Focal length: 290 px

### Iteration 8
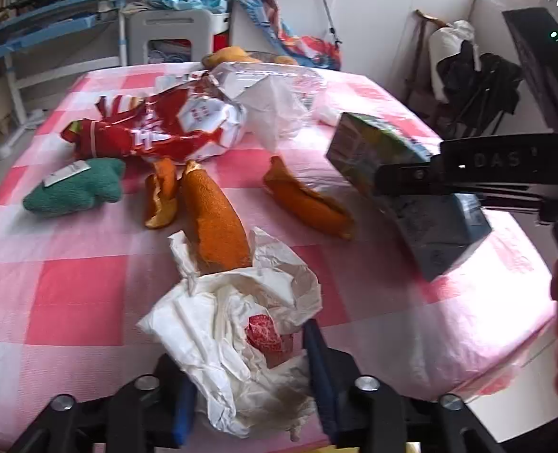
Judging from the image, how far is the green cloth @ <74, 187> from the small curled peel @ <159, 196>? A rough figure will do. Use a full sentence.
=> In the real scene, the green cloth @ <74, 187> and the small curled peel @ <159, 196> are separated by 5 centimetres, point to point.
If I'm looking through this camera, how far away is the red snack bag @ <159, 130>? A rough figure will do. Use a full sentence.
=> From the viewpoint of this photo, the red snack bag @ <159, 130> is 19 centimetres away.
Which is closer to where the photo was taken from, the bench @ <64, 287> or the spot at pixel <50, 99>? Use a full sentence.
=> Looking at the bench @ <64, 287> and the spot at pixel <50, 99>, the camera sits closer to the bench @ <64, 287>.
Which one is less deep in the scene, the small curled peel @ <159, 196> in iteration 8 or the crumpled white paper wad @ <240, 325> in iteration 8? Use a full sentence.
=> Between the small curled peel @ <159, 196> in iteration 8 and the crumpled white paper wad @ <240, 325> in iteration 8, the one more in the foreground is the crumpled white paper wad.

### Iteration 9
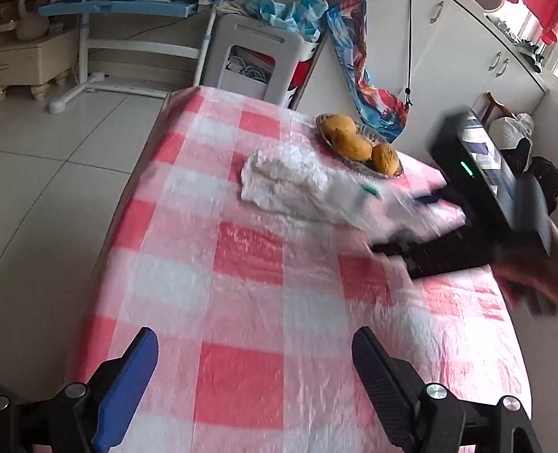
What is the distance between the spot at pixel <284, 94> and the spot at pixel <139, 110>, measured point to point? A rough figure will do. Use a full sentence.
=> The Euclidean distance from the spot at pixel <284, 94> to the spot at pixel <139, 110> measures 60 centimetres.

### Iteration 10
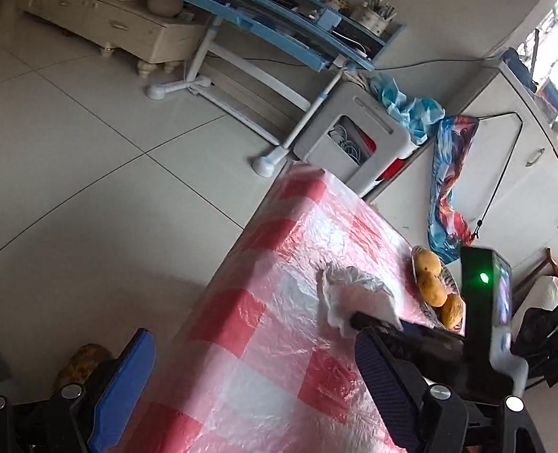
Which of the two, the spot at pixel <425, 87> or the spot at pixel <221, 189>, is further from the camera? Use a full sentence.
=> Looking at the spot at pixel <425, 87> and the spot at pixel <221, 189>, the one further back is the spot at pixel <425, 87>.
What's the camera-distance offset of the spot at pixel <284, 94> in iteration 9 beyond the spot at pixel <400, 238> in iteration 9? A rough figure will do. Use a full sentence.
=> Relative to the spot at pixel <400, 238> in iteration 9, the spot at pixel <284, 94> in iteration 9 is further back by 82 centimetres.
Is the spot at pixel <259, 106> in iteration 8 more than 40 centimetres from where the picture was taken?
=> No
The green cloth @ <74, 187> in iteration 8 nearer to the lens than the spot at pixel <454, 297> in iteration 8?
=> Yes
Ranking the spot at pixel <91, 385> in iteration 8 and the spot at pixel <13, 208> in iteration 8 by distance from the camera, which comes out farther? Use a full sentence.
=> Comparing the spot at pixel <13, 208> in iteration 8 and the spot at pixel <91, 385> in iteration 8, the more distant object is the spot at pixel <13, 208> in iteration 8.
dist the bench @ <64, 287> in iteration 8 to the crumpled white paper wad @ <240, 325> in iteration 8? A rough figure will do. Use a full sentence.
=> The segment joining the bench @ <64, 287> in iteration 8 and the crumpled white paper wad @ <240, 325> in iteration 8 has a length of 10 centimetres.
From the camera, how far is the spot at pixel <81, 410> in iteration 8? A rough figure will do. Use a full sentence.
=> The camera sees the spot at pixel <81, 410> in iteration 8 at a depth of 6 centimetres.
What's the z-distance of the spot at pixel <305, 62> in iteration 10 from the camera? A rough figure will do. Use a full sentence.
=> From the look of it, the spot at pixel <305, 62> in iteration 10 is 75 centimetres from the camera.
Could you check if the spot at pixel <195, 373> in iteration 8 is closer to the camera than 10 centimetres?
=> Yes
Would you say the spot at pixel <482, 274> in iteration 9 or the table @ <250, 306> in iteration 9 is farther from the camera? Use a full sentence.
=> Between the spot at pixel <482, 274> in iteration 9 and the table @ <250, 306> in iteration 9, the one lying at greater depth is the spot at pixel <482, 274> in iteration 9.
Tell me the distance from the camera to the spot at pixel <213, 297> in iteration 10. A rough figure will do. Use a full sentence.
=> From the look of it, the spot at pixel <213, 297> in iteration 10 is 22 centimetres from the camera.
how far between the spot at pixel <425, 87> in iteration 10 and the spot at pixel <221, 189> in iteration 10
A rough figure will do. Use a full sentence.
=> distance from the spot at pixel <425, 87> in iteration 10 to the spot at pixel <221, 189> in iteration 10 is roughly 100 centimetres
